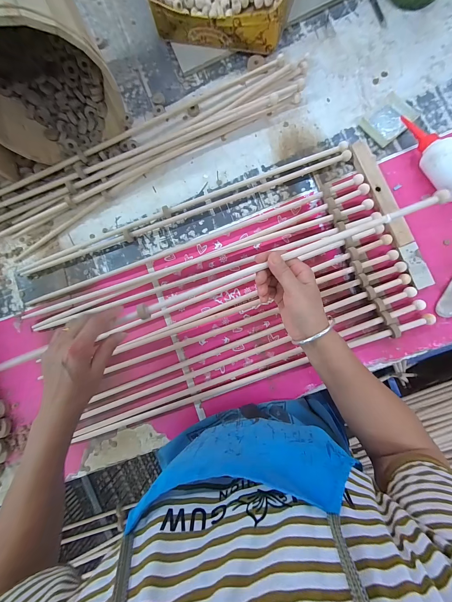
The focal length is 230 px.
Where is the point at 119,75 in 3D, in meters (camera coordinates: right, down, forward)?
(-0.238, -0.503, 0.523)

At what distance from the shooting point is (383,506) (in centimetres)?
22.9

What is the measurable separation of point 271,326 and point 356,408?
0.606ft

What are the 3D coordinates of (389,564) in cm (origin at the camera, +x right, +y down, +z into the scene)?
(11.4, 18.4, 16.4)

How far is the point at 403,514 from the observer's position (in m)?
0.206

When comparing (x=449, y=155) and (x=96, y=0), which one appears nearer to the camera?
(x=449, y=155)

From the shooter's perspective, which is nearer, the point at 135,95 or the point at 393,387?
the point at 135,95

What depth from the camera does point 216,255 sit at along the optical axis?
469 mm

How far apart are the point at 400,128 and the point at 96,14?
0.716m

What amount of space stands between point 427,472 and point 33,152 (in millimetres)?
785

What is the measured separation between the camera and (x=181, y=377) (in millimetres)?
450

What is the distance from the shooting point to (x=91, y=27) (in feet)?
1.757

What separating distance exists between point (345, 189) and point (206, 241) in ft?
0.931

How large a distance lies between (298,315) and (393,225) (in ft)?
0.888

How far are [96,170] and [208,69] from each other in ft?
1.056

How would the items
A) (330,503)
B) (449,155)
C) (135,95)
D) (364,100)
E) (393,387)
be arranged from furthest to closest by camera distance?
(393,387), (135,95), (364,100), (449,155), (330,503)

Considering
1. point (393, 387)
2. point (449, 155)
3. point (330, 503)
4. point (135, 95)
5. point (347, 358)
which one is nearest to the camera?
point (330, 503)

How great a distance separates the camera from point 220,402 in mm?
443

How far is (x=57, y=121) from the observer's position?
1.589 feet

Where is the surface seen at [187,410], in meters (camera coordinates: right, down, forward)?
(-0.074, 0.208, 0.445)

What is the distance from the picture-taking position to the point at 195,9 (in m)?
0.477

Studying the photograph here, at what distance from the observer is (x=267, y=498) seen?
0.703 ft
